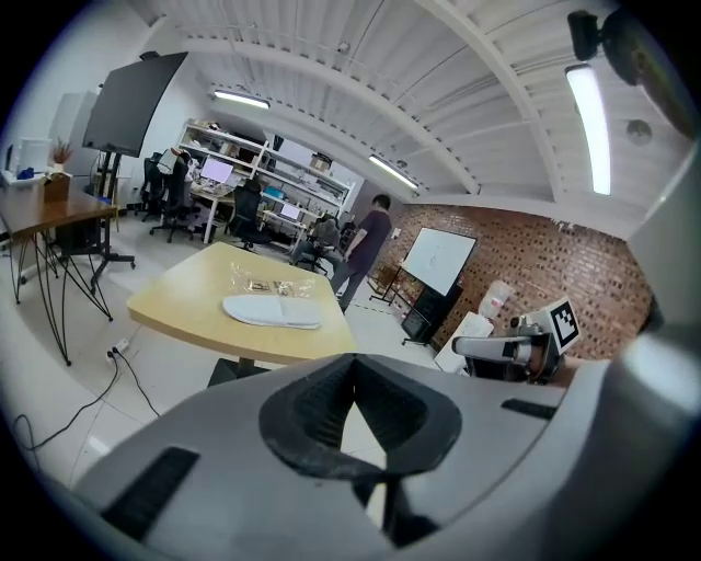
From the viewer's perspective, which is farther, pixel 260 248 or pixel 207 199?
pixel 260 248

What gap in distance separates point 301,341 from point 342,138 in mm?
3944

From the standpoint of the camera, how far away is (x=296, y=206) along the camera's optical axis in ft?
9.770

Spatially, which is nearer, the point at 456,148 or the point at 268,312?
the point at 268,312

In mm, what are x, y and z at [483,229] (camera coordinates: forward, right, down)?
(2209, 2139, -733)

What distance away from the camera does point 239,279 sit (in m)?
0.512

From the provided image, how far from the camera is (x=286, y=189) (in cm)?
417.9

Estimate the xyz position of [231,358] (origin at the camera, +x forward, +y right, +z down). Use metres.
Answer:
(0.897, -0.804, 0.566)

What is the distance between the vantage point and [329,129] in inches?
108.54

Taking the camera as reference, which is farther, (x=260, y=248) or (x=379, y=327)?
(x=260, y=248)

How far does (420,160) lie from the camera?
2792mm

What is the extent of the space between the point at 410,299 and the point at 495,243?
163.9 cm

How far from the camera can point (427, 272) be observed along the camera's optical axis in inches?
97.32

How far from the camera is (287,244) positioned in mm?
3388

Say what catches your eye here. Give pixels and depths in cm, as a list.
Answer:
- slippers (272, 311): 41.9 cm
- bag (268, 287): 56.5 cm

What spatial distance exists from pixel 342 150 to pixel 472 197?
115.52 inches

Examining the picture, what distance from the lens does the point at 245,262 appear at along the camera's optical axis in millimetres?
649

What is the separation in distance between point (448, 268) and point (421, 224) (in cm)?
182.6
